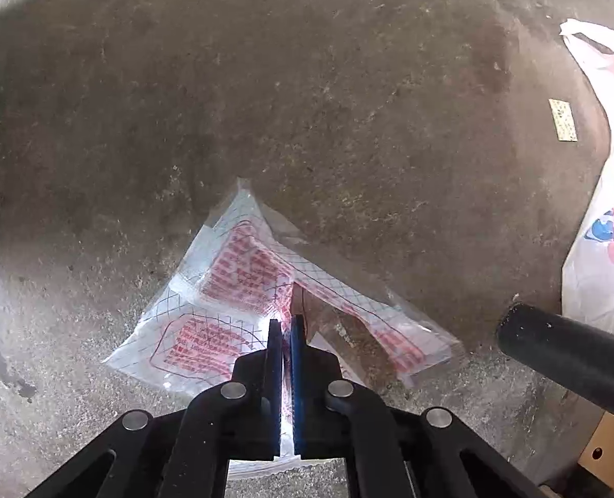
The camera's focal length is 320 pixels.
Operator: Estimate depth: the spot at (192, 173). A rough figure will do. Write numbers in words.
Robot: thirteen centimetres
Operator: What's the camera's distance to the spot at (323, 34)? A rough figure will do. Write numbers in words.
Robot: fourteen centimetres
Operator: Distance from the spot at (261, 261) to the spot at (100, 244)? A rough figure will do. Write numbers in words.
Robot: eight centimetres
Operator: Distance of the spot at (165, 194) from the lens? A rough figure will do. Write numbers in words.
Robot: thirteen centimetres
